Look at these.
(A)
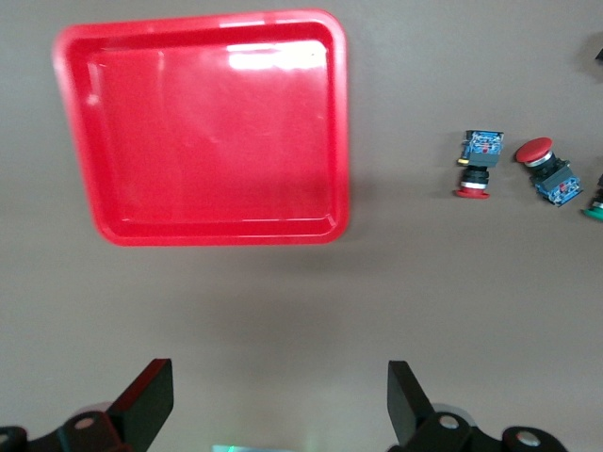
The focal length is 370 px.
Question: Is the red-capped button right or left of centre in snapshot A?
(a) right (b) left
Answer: a

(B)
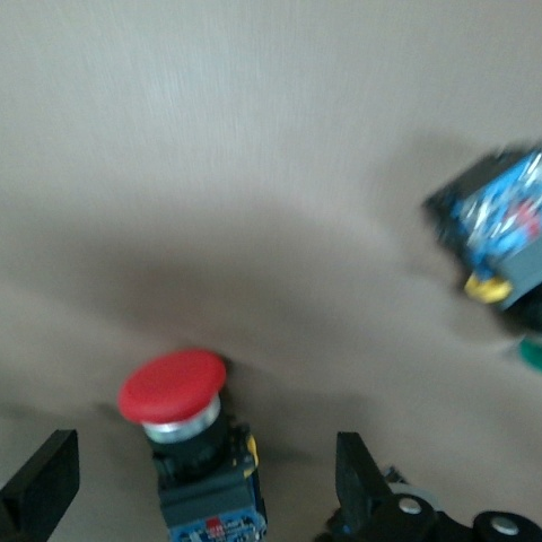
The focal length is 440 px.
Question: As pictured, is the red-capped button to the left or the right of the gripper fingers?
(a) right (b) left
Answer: b

